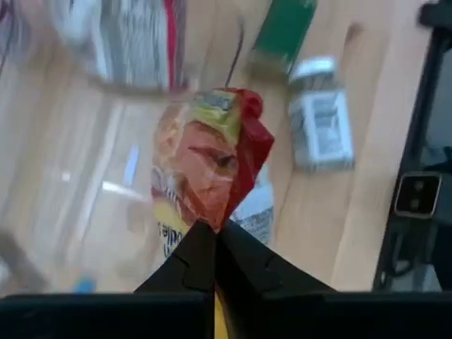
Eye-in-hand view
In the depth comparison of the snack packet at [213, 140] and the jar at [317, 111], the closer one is the snack packet.
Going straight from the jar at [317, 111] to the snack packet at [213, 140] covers 9.0 inches.
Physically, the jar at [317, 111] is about 4.2 inches in length.
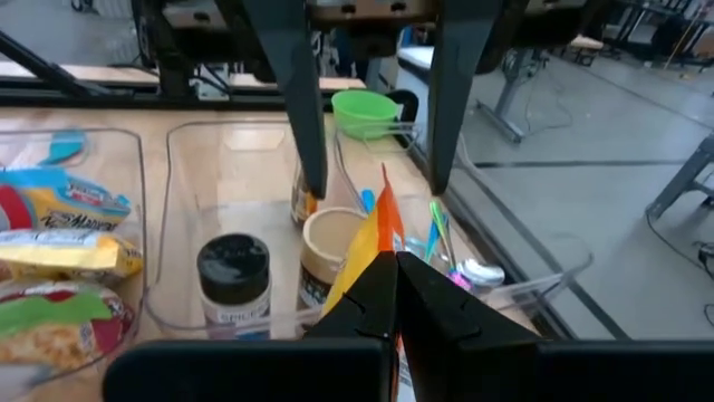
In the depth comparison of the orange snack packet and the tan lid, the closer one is the orange snack packet.
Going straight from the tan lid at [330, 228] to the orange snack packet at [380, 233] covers 6.0 inches.
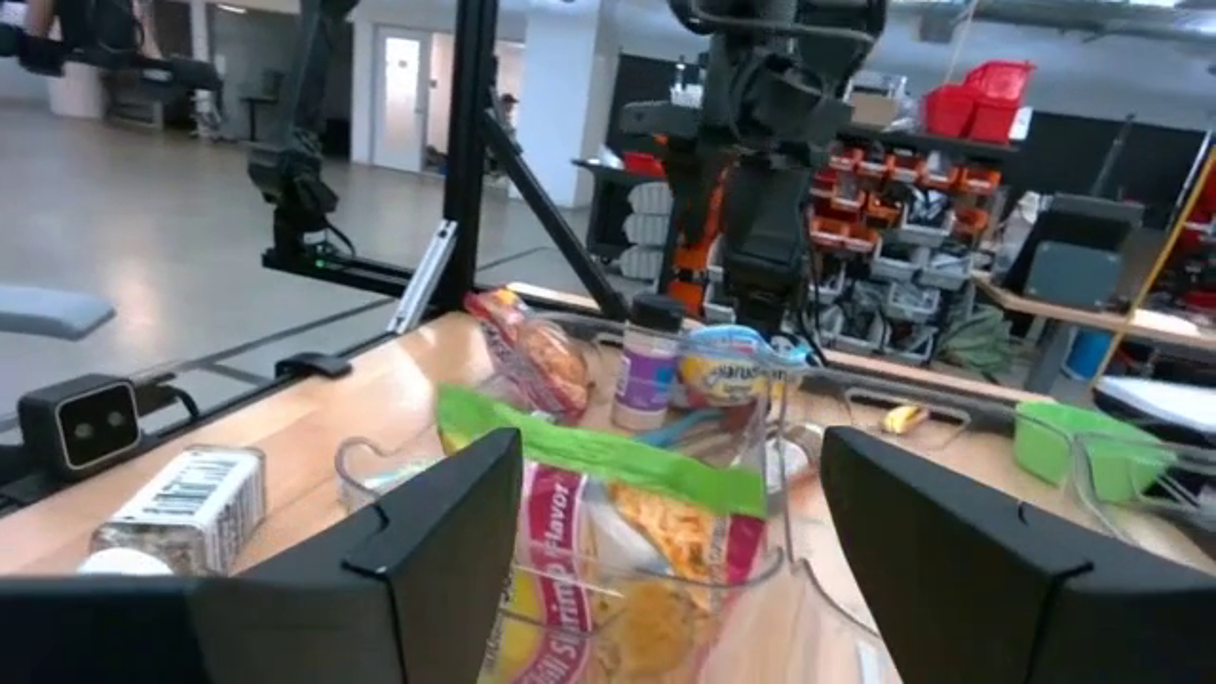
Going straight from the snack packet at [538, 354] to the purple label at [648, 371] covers 3.5 inches.
